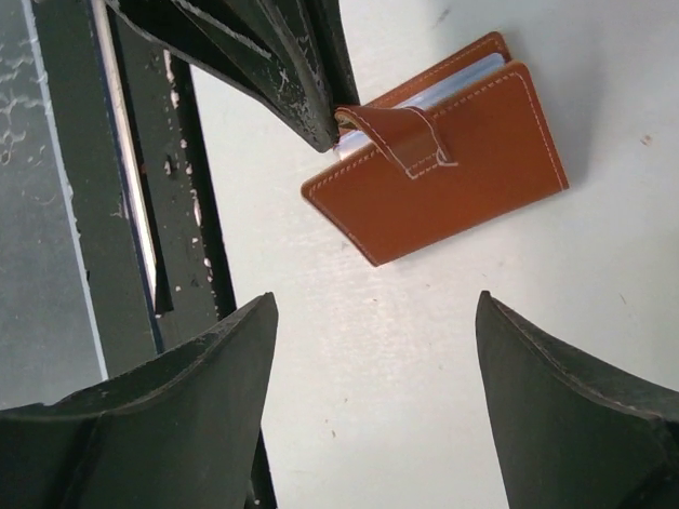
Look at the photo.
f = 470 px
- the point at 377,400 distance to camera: 27.5 centimetres
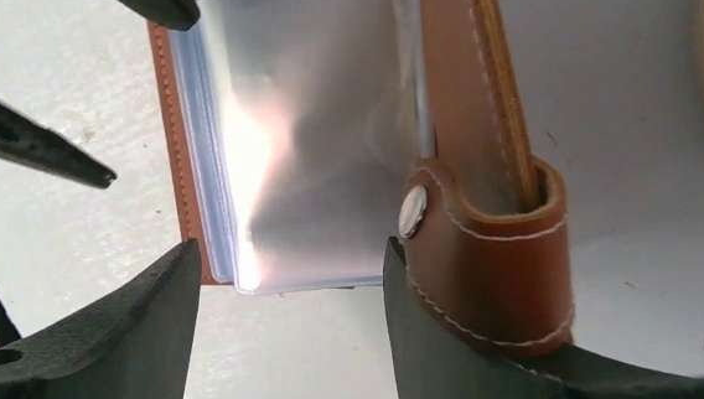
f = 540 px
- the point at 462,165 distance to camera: 9.5 centimetres
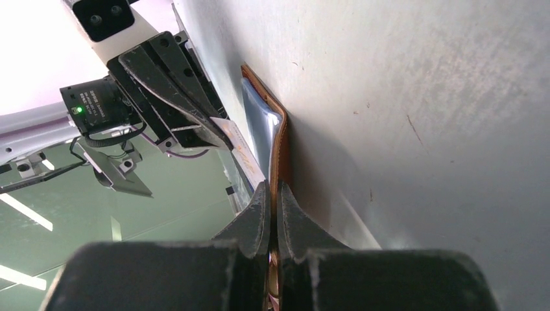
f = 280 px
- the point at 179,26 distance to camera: 72.8 centimetres
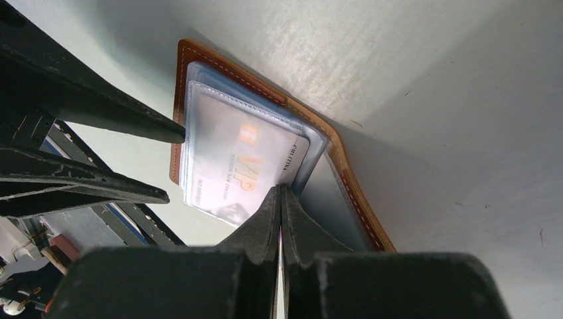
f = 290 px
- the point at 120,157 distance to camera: 24.5 centimetres
